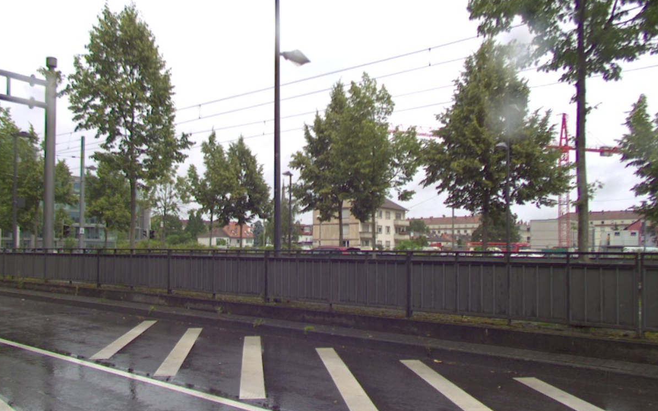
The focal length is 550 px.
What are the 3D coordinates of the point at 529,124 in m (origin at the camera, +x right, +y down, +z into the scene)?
(10.75, -4.23, 31.15)

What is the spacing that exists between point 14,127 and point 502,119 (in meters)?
25.3

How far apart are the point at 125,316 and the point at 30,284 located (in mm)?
5872

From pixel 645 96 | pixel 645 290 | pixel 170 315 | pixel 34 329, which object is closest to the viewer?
pixel 645 290

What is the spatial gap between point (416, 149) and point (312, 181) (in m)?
14.0

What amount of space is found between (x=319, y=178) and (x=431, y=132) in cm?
905

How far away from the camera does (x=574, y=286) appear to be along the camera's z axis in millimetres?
6822

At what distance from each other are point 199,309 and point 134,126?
5299 mm

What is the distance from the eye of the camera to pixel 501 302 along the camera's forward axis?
7.28m

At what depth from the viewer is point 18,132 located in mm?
20149

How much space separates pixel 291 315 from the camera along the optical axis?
9.14m

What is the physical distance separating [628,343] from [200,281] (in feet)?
24.2

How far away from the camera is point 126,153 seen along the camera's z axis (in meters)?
14.6

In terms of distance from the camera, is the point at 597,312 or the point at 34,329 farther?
the point at 34,329

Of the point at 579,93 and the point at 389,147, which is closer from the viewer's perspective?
the point at 579,93

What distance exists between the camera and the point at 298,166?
34.7m

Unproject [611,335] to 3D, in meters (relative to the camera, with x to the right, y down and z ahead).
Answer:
(3.29, 1.50, 6.74)

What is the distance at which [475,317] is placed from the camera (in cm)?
745

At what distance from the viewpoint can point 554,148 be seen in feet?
103

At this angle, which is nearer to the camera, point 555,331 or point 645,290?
point 645,290

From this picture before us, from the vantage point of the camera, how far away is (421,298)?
792 centimetres

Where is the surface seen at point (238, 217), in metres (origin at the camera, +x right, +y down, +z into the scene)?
(-7.26, 0.95, 43.02)

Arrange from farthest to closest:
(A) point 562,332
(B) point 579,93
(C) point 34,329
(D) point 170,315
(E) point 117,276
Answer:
(C) point 34,329
(E) point 117,276
(D) point 170,315
(B) point 579,93
(A) point 562,332
